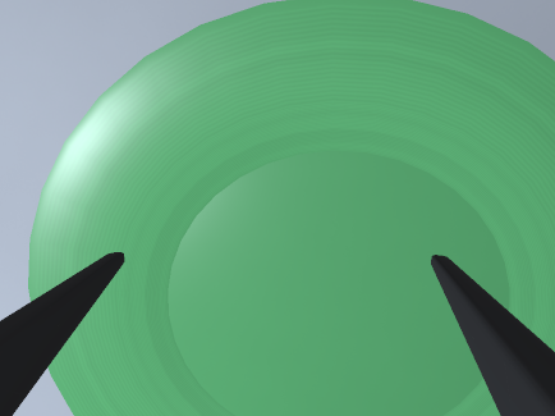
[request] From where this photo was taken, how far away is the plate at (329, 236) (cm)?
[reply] I'd estimate 16.7 cm.
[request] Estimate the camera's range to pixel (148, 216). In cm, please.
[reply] Maybe 16.6 cm.
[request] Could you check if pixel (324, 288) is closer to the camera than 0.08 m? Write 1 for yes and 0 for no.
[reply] 0
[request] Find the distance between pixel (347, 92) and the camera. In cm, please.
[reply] I'd say 13.9 cm.
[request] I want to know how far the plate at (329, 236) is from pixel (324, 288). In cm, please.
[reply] About 2.5 cm apart.
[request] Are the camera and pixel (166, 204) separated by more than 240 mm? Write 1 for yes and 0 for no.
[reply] 0
